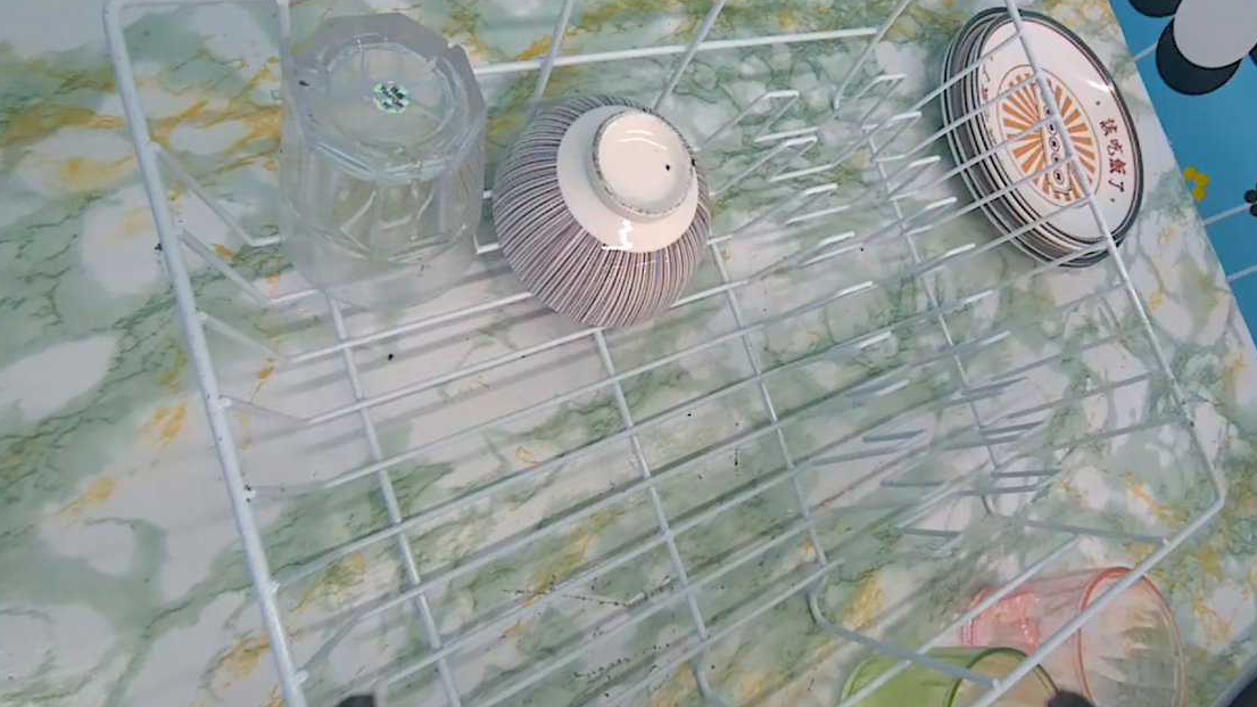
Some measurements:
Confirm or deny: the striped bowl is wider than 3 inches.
Yes

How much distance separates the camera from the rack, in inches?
14.9 inches

